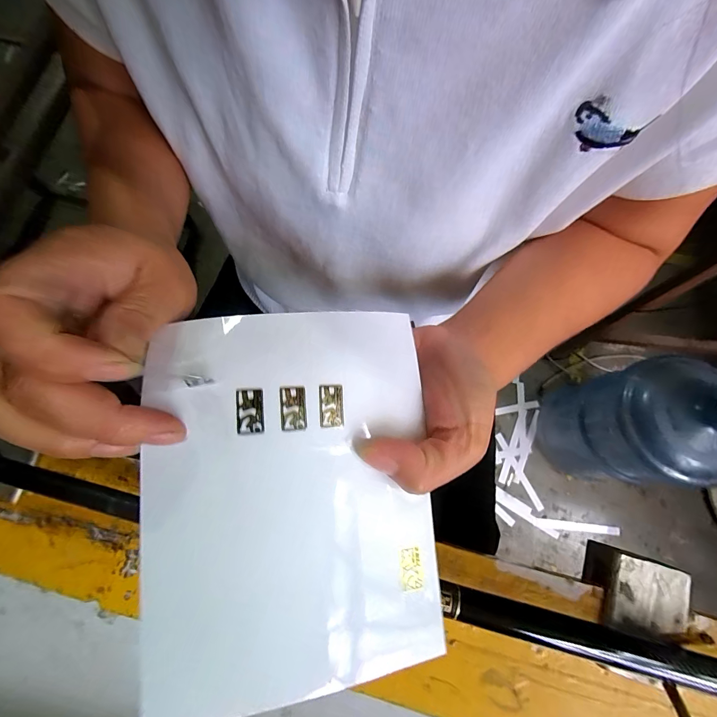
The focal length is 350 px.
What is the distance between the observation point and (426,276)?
0.283 metres

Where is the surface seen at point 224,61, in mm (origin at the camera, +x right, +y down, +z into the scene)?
(-71, -155, 185)

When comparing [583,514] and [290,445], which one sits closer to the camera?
[290,445]

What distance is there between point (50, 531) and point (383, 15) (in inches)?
15.67

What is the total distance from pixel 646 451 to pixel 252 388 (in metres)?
0.805

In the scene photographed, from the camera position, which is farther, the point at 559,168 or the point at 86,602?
the point at 86,602

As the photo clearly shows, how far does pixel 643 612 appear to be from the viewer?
0.849 ft

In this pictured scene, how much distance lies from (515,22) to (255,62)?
0.116 meters

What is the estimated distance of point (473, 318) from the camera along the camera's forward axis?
0.225 meters

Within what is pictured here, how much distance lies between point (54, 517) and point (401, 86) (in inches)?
15.12

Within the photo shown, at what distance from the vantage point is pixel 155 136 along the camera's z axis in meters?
0.263

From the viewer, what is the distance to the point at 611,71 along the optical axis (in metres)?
0.156

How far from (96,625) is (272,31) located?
1.308ft

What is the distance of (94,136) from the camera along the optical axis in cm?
24.6

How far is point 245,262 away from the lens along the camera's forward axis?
34.0cm

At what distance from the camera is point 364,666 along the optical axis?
5.67 inches

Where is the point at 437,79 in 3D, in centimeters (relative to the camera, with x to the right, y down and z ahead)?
(3.6, -12.9, 16.8)

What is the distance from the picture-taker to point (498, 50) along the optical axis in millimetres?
155

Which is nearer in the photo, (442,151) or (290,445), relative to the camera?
(290,445)

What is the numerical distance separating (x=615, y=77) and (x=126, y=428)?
0.796 feet

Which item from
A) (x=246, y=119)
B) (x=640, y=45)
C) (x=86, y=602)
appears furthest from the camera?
(x=86, y=602)

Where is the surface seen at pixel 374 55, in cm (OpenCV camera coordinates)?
(0.7, -13.6, 16.3)

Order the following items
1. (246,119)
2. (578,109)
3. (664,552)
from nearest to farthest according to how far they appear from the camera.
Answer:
(578,109) → (246,119) → (664,552)
